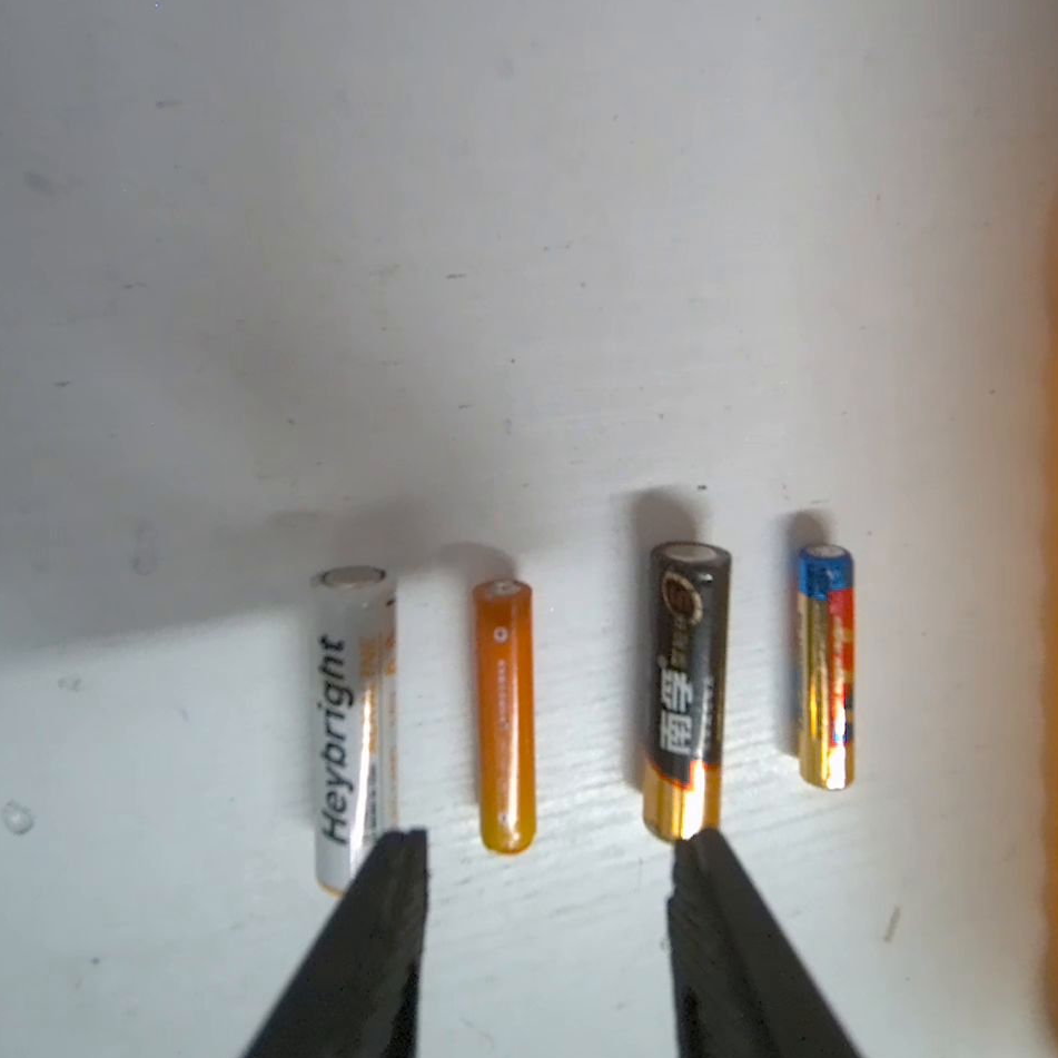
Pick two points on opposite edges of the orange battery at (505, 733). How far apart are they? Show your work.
Actual size ≈ 4.5 cm
Edges: (502, 580), (508, 854)
Apparent size = sqrt((508 - 502)^2 + (854 - 580)^2) = 274 px
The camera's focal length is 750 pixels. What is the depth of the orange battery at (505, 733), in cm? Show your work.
Depth = focal length * actual size / apparent size = 750 * 4.5 / 274 = 12.3 cm
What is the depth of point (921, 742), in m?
0.154
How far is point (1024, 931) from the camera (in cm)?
16.7
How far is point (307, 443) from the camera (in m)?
0.123
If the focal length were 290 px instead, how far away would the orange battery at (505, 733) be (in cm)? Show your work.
Depth = focal length * actual size / apparent size = 290 * 4.5 / 274 = 4.8 cm
